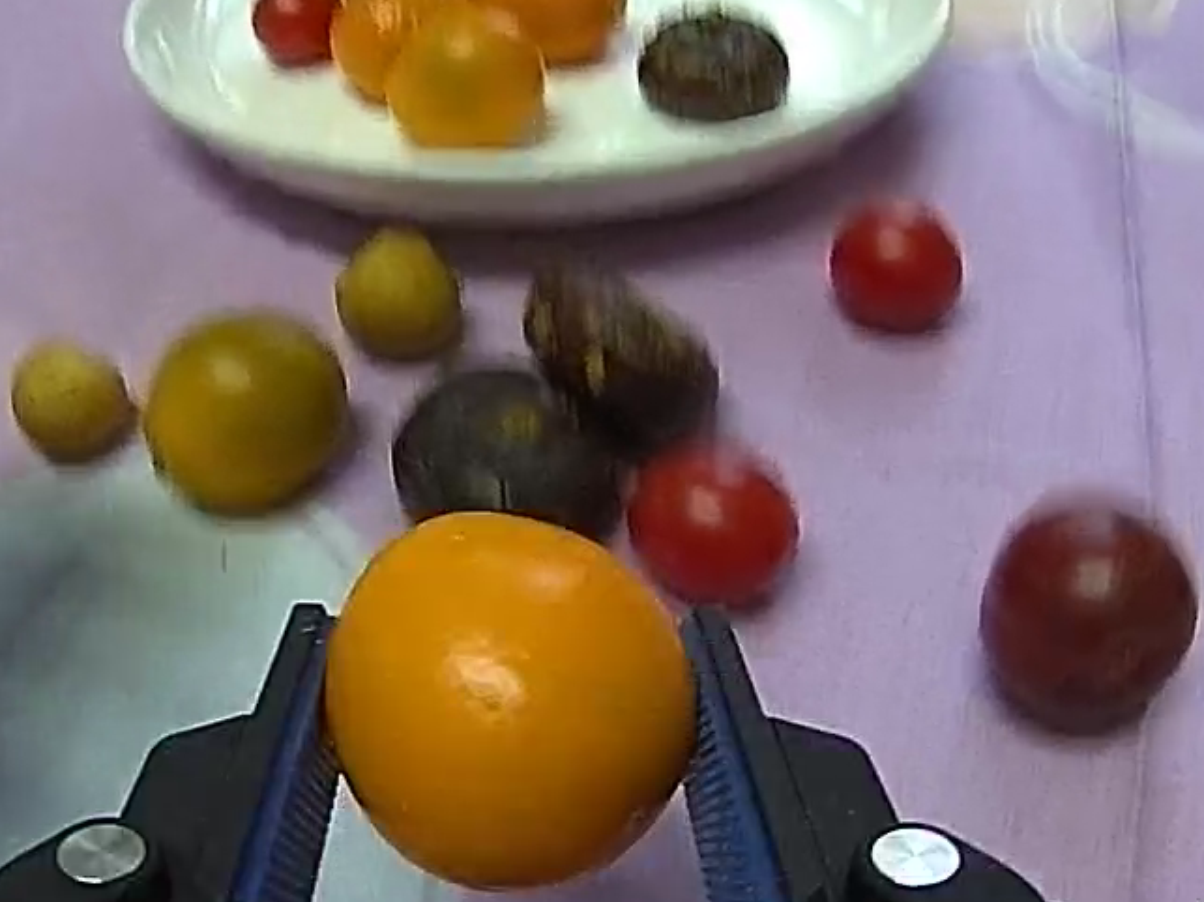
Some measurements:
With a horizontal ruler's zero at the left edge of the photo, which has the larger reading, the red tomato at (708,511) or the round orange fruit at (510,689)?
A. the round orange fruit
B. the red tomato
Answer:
B
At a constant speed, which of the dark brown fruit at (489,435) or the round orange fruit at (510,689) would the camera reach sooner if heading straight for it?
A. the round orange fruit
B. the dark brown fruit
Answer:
A
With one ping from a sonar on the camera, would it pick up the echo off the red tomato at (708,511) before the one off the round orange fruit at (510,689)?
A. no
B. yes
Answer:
A
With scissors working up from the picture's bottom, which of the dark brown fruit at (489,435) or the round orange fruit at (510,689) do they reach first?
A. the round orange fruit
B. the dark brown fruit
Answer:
A
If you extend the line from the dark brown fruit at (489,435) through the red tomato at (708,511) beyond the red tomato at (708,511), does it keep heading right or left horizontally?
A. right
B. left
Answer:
A
